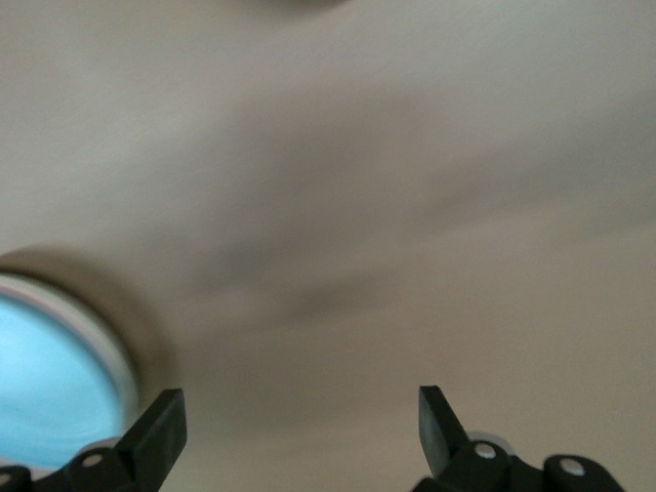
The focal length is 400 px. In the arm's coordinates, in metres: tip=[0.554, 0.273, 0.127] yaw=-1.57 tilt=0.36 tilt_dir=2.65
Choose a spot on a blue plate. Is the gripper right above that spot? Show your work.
Blue plate: at (51, 379)
Going straight down, the gripper lands at: (345, 256)
Offset right in the picture ≈ -0.241 m
Offset up in the picture ≈ -0.112 m
Picture right, in the arm's axes = (cos(yaw), sin(yaw)) = (cos(-1.57), sin(-1.57)) = (0.001, -1.000)
Picture up, in the arm's axes = (-sin(yaw), cos(yaw)) = (1.000, 0.001)
Move = offset right · picture right + offset up · picture up = -0.241 · (0.001, -1.000) + (-0.112) · (1.000, 0.001) = (-0.112, 0.241) m
Goal = tip + move = (0.554, 0.273) + (-0.112, 0.241) = (0.442, 0.514) m
Distance to move = √((-0.112)² + 0.241²) = 0.266 m
Lined up (within 0.02 m)? 0.266 ≥ 0.02, so no
